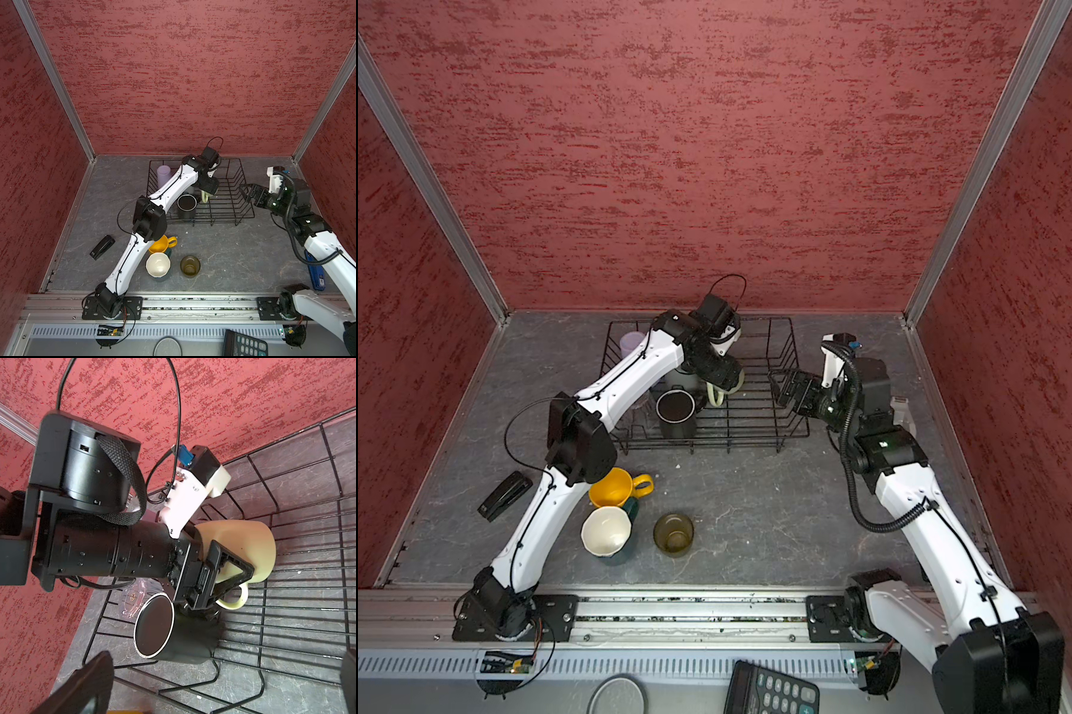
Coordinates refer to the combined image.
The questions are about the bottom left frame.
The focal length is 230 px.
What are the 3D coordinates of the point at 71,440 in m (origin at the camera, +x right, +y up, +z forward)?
(-0.075, 0.065, 0.189)

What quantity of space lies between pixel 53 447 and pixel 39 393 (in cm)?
58.4

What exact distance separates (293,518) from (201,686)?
0.982ft

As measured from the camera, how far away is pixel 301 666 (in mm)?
278

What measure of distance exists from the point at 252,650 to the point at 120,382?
0.551 meters

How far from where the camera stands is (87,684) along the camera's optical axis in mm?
88

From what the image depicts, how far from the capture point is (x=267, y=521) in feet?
1.365

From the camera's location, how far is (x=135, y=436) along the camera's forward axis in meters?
0.659

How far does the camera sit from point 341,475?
1.124ft

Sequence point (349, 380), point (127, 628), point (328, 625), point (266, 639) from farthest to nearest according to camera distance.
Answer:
1. point (127, 628)
2. point (349, 380)
3. point (266, 639)
4. point (328, 625)

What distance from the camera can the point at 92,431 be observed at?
18.4 centimetres

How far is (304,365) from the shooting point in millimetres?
360

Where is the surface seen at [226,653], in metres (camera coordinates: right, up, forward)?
(0.080, -0.174, 0.366)

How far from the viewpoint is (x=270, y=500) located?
0.433m

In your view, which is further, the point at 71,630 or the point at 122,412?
the point at 71,630

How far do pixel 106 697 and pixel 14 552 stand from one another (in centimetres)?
13.0

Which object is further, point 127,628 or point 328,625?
point 127,628
